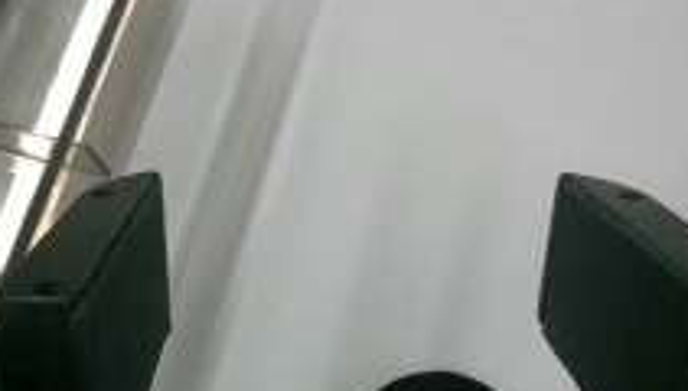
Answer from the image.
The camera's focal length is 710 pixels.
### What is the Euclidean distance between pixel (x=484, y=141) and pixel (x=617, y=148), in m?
Pixel (x=484, y=141) and pixel (x=617, y=148) sit about 0.036 m from each other.

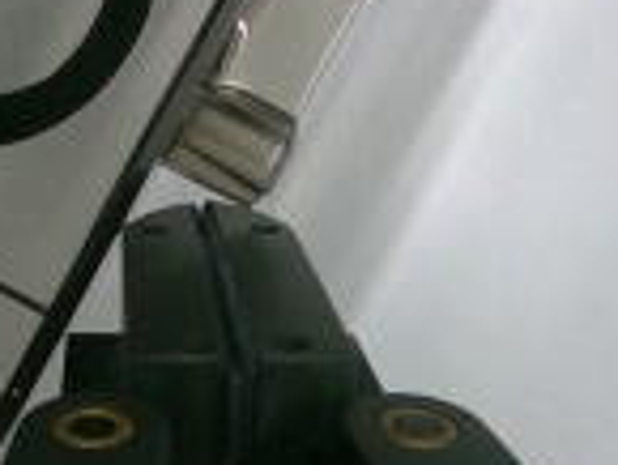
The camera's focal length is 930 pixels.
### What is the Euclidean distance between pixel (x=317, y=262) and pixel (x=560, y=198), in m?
Pixel (x=317, y=262) and pixel (x=560, y=198) sit about 0.037 m from each other.

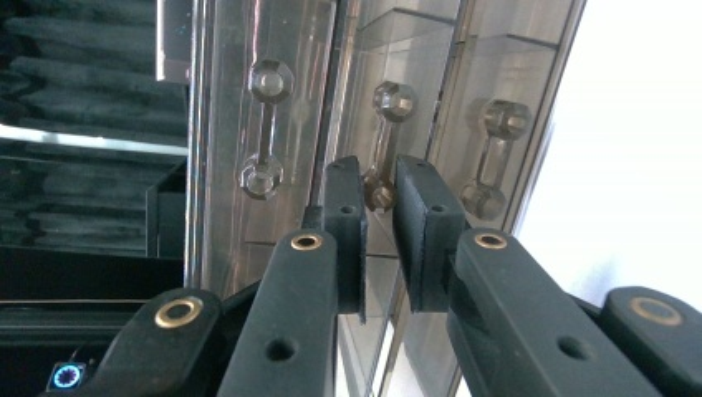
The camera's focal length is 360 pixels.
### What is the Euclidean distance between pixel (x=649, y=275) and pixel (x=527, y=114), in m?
Pixel (x=649, y=275) and pixel (x=527, y=114) sit about 0.051 m from each other.

